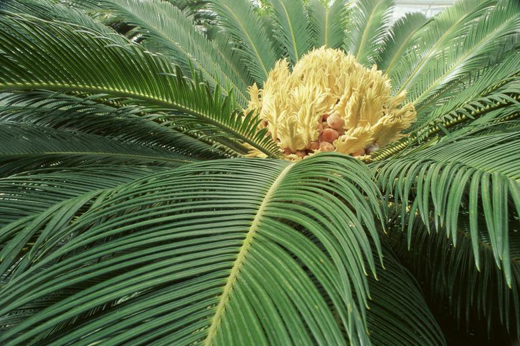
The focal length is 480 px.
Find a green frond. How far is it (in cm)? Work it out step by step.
Position in the image: (399, 40)
Edge pixels: (378, 69), (419, 13)
Size in pixels = sqrt((419 - 378)^2 + (69 - 13)^2) = 69 px
Actual size ≈ 20.0 cm
Depth = focal length * actual size / size in pixels = 480 * 20.0 / 69 = 139.1 cm
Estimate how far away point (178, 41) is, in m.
1.21
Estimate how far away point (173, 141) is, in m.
1.04
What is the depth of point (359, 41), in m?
1.42
